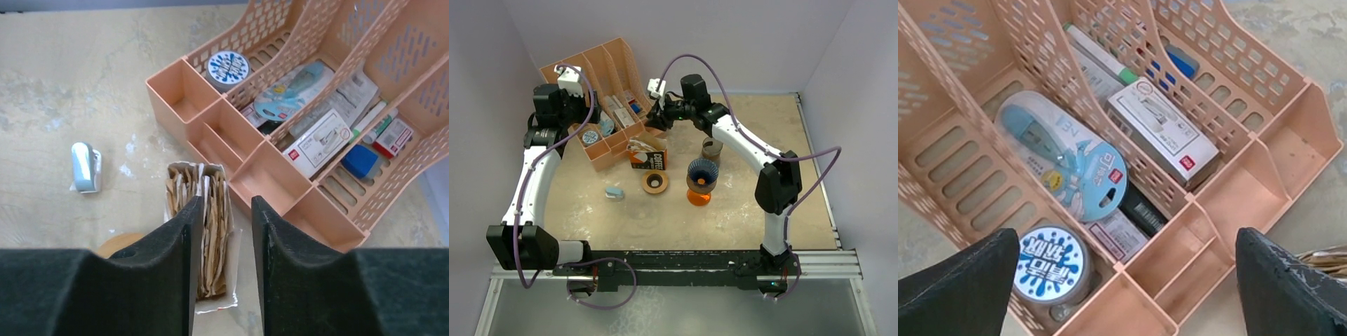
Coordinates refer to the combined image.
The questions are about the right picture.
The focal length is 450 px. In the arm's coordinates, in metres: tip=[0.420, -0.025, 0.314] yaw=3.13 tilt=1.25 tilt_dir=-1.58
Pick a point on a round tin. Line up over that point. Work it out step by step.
Round tin: pixel (1051, 269)
Where the gripper would land: (1136, 318)
Offset right in the picture ≈ -0.068 m
Offset up in the picture ≈ 0.031 m
Picture right, in the arm's axes = (cos(yaw), sin(yaw)) = (cos(3.13), sin(3.13)) = (-1.000, 0.012)
Picture up, in the arm's axes = (-sin(yaw), cos(yaw)) = (-0.012, -1.000)
Move = offset right × picture right + offset up × picture up = -0.068 × (-1.000, 0.012) + 0.031 × (-0.012, -1.000) = (0.068, -0.032) m
Target = tip + move = (0.420, -0.025) + (0.068, -0.032) = (0.488, -0.057) m
Length of the move = √(0.068² + (-0.032)²) = 0.075 m
Already lined up (within 0.02 m)? 0.075 ≥ 0.02, so no
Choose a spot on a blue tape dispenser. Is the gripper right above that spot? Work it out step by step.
Blue tape dispenser: pixel (1065, 154)
Where the gripper would land: (1136, 318)
Offset right in the picture ≈ -0.072 m
Offset up in the picture ≈ 0.150 m
Picture right, in the arm's axes = (cos(yaw), sin(yaw)) = (cos(3.13), sin(3.13)) = (-1.000, 0.012)
Picture up, in the arm's axes = (-sin(yaw), cos(yaw)) = (-0.012, -1.000)
Move = offset right × picture right + offset up × picture up = -0.072 × (-1.000, 0.012) + 0.150 × (-0.012, -1.000) = (0.070, -0.151) m
Target = tip + move = (0.420, -0.025) + (0.070, -0.151) = (0.490, -0.176) m
Length of the move = √(0.070² + (-0.151)²) = 0.166 m
Lined up (within 0.02 m)? 0.166 ≥ 0.02, so no
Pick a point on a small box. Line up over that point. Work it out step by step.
Small box: pixel (1162, 131)
Where the gripper would land: (1136, 318)
Offset right in the picture ≈ 0.023 m
Offset up in the picture ≈ 0.165 m
Picture right, in the arm's axes = (cos(yaw), sin(yaw)) = (cos(3.13), sin(3.13)) = (-1.000, 0.012)
Picture up, in the arm's axes = (-sin(yaw), cos(yaw)) = (-0.012, -1.000)
Move = offset right × picture right + offset up × picture up = 0.023 × (-1.000, 0.012) + 0.165 × (-0.012, -1.000) = (-0.025, -0.165) m
Target = tip + move = (0.420, -0.025) + (-0.025, -0.165) = (0.395, -0.190) m
Length of the move = √((-0.025)² + (-0.165)²) = 0.167 m
Already lined up (within 0.02 m)? 0.167 ≥ 0.02, so no
